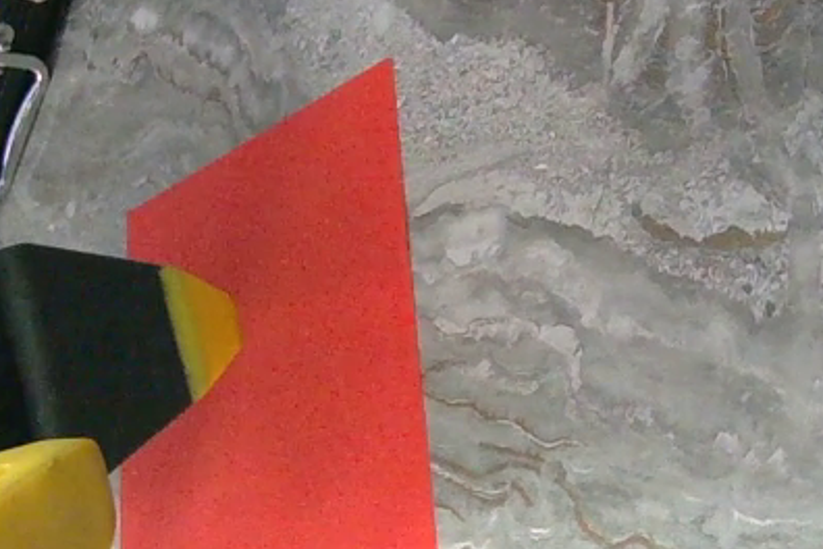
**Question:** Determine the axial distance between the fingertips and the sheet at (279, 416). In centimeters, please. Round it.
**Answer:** about 15 centimeters

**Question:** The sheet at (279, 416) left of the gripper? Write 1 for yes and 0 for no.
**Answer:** 1

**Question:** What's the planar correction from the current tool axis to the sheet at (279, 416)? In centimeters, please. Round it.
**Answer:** 8 centimeters to the left, then 13 centimeters down

